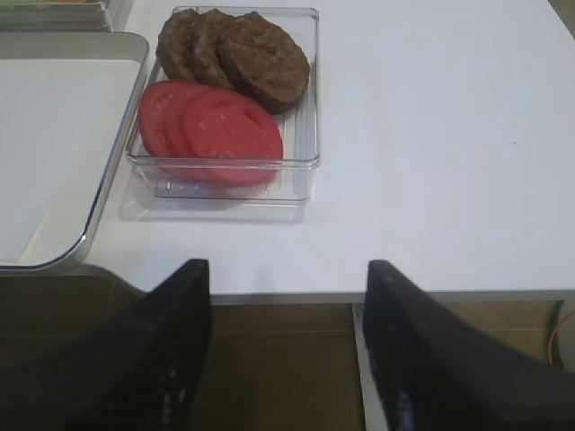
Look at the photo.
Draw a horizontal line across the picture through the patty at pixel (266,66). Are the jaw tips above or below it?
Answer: In the picture, the jaw tips are below the patty at pixel (266,66).
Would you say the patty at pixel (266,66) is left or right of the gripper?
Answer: Left!
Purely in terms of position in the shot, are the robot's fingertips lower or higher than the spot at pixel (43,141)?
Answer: In the shot, the robot's fingertips appear lower than the spot at pixel (43,141).
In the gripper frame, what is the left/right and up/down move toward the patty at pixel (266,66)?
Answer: Shift 0.017m to the left and 0.039m up.
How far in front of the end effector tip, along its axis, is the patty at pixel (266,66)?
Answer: Close to 0.265m.
